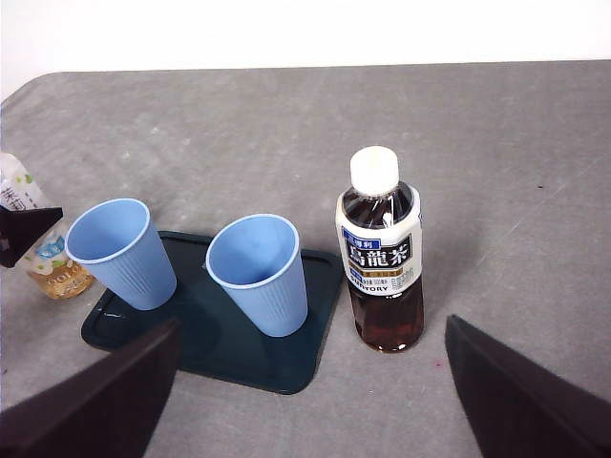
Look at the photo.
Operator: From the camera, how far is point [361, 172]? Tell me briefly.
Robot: In this image, the depth of point [361, 172] is roughly 27.1 cm.
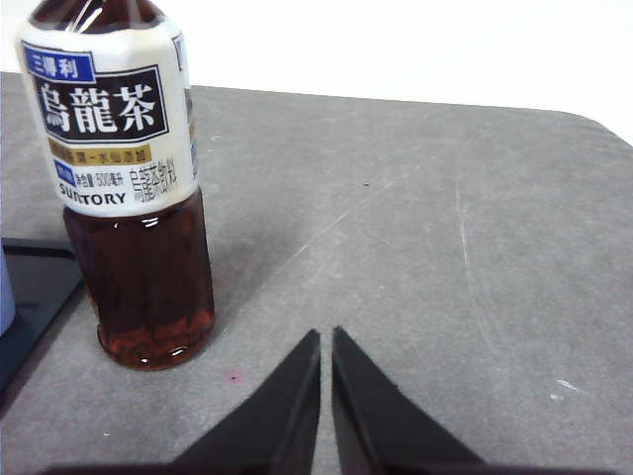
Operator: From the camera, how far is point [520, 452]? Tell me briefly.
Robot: In this image, the depth of point [520, 452] is roughly 22.3 cm.
